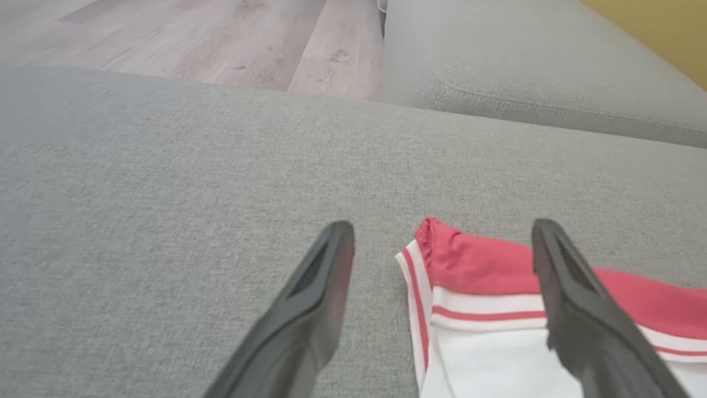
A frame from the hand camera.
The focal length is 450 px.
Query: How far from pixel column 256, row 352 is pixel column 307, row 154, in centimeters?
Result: 25.1
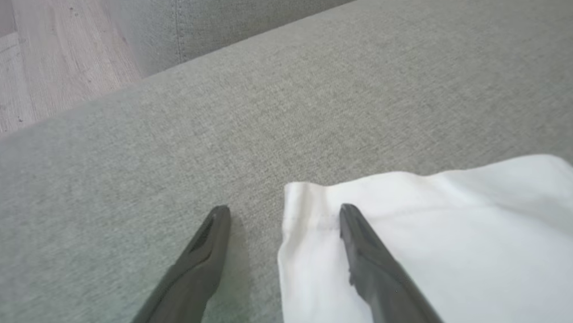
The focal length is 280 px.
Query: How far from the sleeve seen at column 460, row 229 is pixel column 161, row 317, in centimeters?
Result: 9.7
